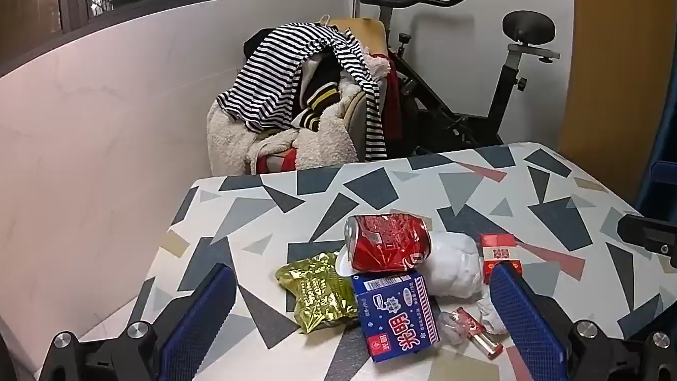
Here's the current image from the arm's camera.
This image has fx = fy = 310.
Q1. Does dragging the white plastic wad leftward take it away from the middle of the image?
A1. no

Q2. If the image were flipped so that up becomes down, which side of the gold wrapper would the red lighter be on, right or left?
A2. right

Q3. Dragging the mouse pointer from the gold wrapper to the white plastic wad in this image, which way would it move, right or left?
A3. right

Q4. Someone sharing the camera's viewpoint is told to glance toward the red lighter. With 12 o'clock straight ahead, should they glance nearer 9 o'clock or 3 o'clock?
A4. 3 o'clock

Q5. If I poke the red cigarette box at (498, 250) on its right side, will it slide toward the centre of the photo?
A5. yes

